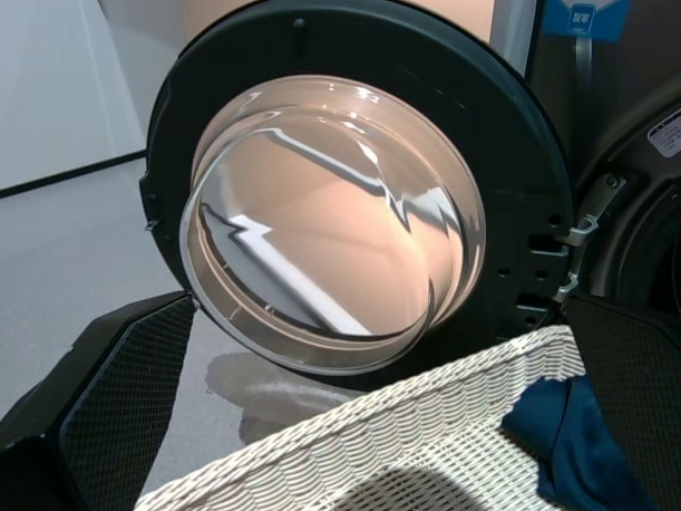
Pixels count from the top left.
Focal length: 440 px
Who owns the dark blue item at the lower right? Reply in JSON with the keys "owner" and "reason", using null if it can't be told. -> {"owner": null, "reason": "The photo doesn't show who owns it."}
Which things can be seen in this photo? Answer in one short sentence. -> I can see an open washing machine door with clear glass, a woven basket, a dark blue cloth and black gripper fingers.
Which is closer to where the photo was taken from, point column 417, row 479 or point column 457, row 281? -> point column 417, row 479
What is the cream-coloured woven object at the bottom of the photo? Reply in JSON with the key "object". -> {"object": "basket"}
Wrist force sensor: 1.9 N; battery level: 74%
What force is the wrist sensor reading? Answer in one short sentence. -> The wrist force sensor reads 1.9 N.
